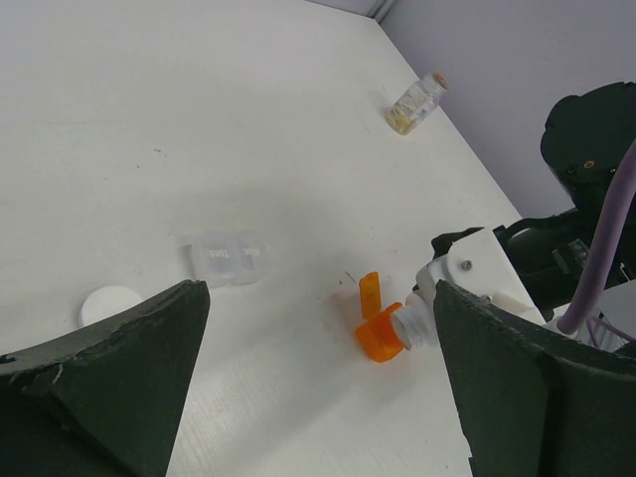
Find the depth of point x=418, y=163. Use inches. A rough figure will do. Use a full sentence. The estimated depth of point x=418, y=163 from the camera is 24 inches.
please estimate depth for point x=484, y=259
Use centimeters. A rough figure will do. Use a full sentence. Point x=484, y=259 sits 21 centimeters from the camera.
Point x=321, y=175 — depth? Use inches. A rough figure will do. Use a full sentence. Point x=321, y=175 is at a depth of 18 inches.
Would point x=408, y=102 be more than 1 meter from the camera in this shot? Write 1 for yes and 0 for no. 0
